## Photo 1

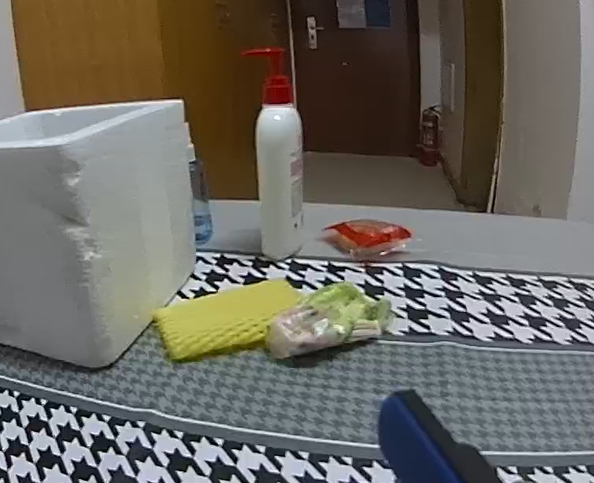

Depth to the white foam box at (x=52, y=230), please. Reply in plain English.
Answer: The depth is 0.262 metres.
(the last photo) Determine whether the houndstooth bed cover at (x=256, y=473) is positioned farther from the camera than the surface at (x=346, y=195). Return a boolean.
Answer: false
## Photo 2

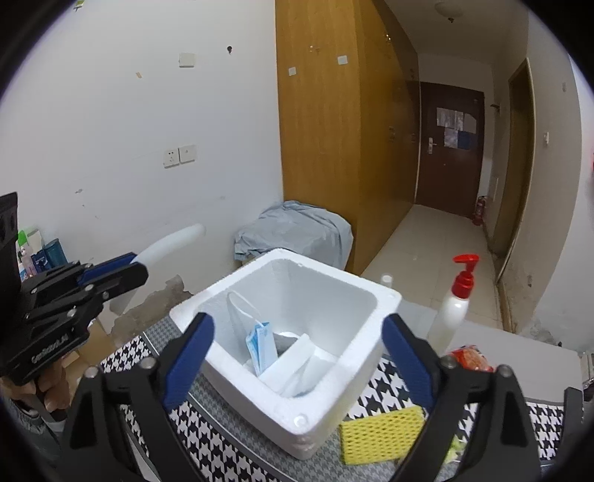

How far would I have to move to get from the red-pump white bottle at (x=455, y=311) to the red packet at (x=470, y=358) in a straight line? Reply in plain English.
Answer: Estimated: 0.141 metres.
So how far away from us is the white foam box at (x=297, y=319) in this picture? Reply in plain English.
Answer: 0.323 metres, roughly.
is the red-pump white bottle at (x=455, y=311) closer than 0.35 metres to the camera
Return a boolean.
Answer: true
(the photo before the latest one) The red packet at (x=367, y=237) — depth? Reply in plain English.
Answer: Approximately 0.469 metres.
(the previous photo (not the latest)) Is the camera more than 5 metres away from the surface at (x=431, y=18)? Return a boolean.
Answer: false
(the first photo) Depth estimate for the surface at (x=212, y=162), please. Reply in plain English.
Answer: Roughly 1.952 metres from the viewpoint.
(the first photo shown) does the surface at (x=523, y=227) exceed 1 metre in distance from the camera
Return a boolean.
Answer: false
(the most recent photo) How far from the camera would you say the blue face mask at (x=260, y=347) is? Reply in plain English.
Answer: It's 0.246 metres away.
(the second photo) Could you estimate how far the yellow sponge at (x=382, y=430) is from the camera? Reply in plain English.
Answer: About 0.201 metres from the camera.
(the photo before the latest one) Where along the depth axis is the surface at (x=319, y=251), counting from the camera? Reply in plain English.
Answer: Maybe 0.491 metres.
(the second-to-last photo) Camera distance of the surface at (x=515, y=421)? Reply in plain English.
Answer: Looks like 0.265 metres.
